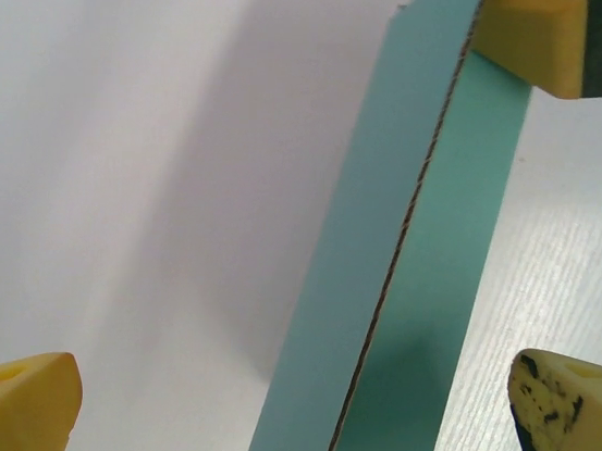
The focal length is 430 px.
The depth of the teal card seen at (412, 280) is 115 millimeters.
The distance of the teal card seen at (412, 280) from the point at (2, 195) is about 227 millimeters.
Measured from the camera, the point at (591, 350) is 217 millimeters away.
